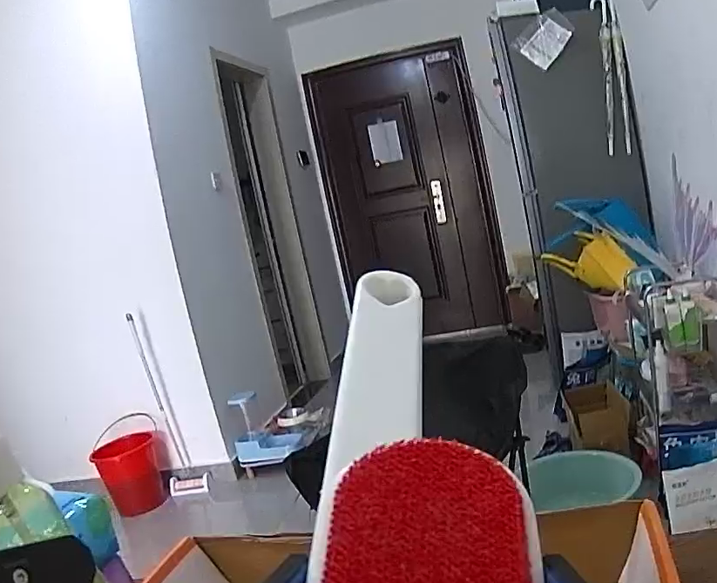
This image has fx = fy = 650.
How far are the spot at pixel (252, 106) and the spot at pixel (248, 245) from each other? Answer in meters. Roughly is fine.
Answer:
1.10 m.
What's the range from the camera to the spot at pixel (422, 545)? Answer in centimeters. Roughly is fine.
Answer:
12 cm.
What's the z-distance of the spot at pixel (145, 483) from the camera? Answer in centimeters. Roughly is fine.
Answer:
265 cm.
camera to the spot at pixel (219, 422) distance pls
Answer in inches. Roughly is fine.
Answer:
110 in.
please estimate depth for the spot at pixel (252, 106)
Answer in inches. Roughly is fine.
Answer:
160 in.
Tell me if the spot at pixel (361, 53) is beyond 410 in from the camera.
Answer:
Nope.
